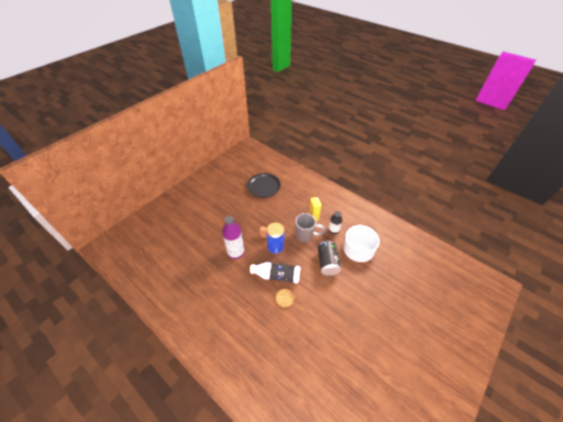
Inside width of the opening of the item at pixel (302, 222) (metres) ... 0.08 m
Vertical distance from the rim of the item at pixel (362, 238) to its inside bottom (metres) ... 0.07 m
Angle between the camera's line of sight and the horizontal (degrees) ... 50 degrees
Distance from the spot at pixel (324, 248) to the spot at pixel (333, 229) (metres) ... 0.13 m
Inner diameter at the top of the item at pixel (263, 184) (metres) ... 0.15 m
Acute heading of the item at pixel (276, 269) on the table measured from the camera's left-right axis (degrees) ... 8 degrees
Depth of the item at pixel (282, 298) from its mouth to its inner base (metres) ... 0.01 m
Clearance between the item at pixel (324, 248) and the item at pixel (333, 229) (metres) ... 0.08 m
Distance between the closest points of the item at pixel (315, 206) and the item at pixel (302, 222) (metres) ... 0.04 m
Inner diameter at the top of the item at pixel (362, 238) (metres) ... 0.12 m
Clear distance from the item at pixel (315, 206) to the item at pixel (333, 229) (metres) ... 0.06 m
